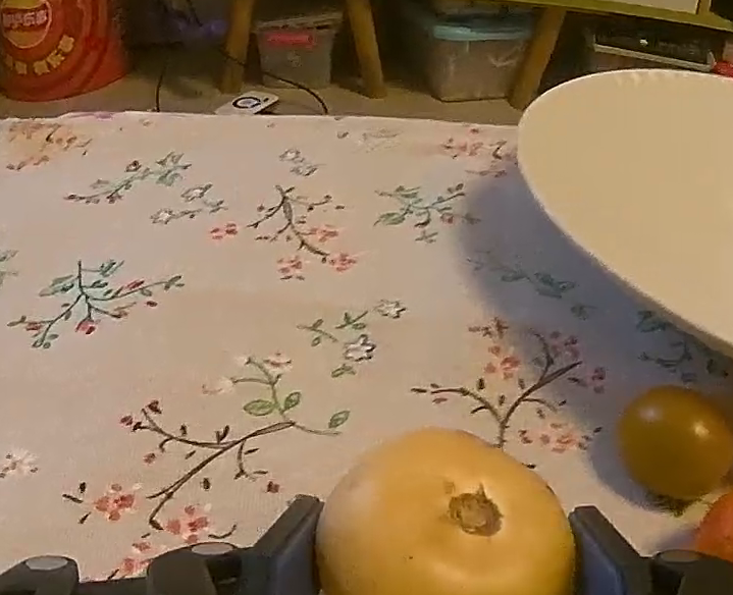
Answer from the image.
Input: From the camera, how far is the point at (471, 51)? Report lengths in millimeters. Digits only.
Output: 1075
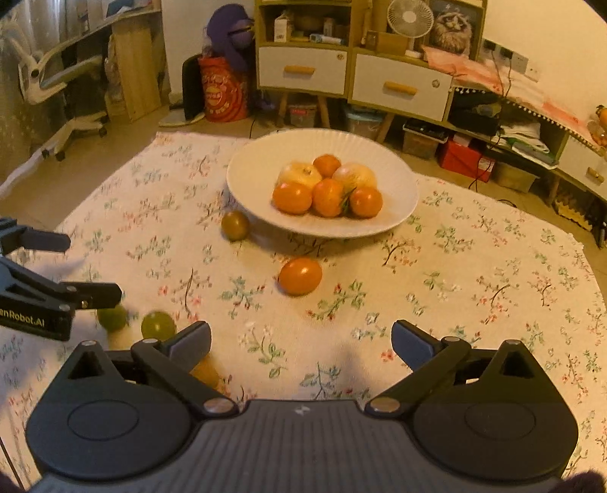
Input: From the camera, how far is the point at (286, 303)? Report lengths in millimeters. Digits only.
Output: 234
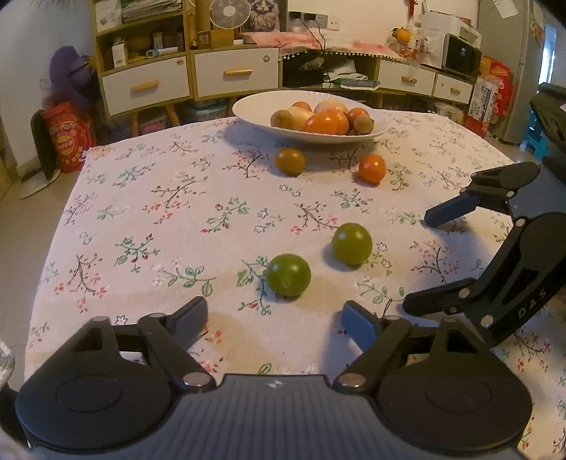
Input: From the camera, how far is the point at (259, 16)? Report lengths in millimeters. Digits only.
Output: 944
